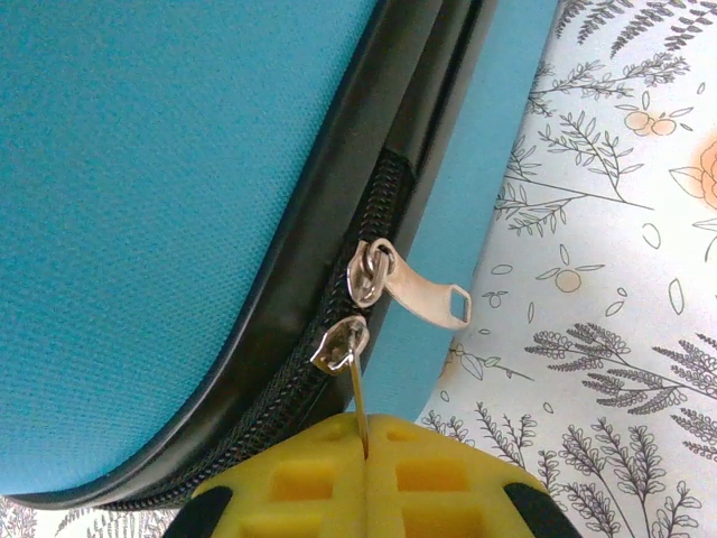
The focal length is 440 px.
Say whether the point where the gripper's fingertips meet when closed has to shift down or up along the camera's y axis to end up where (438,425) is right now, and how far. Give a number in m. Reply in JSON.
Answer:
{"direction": "down", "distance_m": 0.025}

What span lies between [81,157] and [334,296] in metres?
0.050

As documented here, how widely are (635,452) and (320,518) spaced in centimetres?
12.6

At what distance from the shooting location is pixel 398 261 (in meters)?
0.098

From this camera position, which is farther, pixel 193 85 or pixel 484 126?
pixel 484 126

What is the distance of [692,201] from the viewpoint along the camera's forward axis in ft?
0.527

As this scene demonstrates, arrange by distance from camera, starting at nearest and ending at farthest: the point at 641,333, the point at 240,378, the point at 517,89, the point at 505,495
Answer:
the point at 505,495
the point at 240,378
the point at 641,333
the point at 517,89

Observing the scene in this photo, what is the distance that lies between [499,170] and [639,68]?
8.2 cm

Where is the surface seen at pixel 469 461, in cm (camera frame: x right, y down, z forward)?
(1.7, 3.1, 7.0)

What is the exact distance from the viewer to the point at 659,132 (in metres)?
0.176

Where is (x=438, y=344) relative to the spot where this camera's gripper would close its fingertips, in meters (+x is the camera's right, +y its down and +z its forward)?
(0.027, -0.008, 0.066)

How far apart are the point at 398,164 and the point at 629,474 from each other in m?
0.123

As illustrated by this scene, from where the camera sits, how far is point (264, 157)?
0.269 ft

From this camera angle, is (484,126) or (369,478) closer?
(369,478)

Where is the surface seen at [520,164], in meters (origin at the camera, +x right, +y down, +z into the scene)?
(0.072, -0.048, 0.199)

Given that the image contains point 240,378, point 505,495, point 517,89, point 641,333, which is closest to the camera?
point 505,495

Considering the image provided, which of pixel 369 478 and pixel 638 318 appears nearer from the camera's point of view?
pixel 369 478

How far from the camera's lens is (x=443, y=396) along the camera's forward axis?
17.2 centimetres

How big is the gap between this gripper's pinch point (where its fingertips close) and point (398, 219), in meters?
0.048

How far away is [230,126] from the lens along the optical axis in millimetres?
76

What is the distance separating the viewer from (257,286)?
84mm

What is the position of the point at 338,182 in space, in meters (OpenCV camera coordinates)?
(-0.005, -0.018, 0.089)

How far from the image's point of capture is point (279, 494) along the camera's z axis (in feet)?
0.225

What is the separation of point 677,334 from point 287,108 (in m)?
0.146

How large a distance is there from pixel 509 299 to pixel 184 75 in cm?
14.5

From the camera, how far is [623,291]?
0.521 ft

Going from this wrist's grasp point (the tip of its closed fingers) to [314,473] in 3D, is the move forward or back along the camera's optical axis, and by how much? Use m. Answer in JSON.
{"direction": "back", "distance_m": 0.022}
